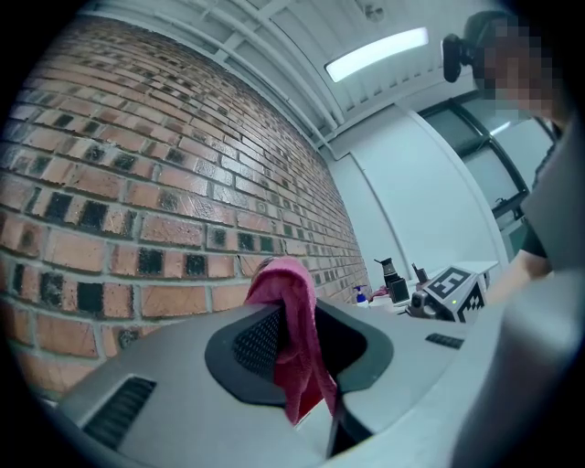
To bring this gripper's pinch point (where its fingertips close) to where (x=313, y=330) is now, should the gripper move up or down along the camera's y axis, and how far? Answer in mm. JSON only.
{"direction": "down", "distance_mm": 20}

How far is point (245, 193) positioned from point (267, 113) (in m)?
0.846

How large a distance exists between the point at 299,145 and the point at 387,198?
1.028 meters

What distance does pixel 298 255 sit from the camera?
0.485m

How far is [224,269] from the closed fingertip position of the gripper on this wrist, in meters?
0.218

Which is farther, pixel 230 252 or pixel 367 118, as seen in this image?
pixel 367 118

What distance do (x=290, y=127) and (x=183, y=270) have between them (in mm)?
1385

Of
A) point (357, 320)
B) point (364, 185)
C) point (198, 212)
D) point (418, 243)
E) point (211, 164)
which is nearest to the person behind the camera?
point (357, 320)

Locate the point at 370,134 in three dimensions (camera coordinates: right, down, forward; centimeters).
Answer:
(99.2, -126.3, 142.4)

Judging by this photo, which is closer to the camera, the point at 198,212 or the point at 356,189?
the point at 198,212

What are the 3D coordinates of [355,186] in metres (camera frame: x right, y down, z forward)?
(0.725, -0.550, 1.508)

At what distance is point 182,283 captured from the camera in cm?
19.0

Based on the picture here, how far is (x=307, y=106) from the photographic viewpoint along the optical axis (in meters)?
1.433

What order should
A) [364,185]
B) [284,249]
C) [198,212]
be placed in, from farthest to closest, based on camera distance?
1. [364,185]
2. [284,249]
3. [198,212]

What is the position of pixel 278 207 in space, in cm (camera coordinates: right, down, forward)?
(-5.7, -8.9, 49.6)

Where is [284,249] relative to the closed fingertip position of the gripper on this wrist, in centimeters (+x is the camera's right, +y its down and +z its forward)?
(-3.8, 0.1, 33.2)

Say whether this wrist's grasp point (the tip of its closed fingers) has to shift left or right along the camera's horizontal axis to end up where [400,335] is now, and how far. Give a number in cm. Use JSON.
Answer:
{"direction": "right", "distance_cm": 4.4}

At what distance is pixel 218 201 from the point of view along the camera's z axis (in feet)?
1.007

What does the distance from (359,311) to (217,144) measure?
0.511 meters

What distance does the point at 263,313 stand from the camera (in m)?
0.081

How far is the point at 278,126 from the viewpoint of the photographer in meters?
0.850

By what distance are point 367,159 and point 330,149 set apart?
53.9 cm

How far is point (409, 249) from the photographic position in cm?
107.3

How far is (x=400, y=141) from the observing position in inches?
46.66

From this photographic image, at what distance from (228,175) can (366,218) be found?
1415mm

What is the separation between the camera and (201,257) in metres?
0.234

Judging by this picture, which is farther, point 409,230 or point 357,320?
point 409,230
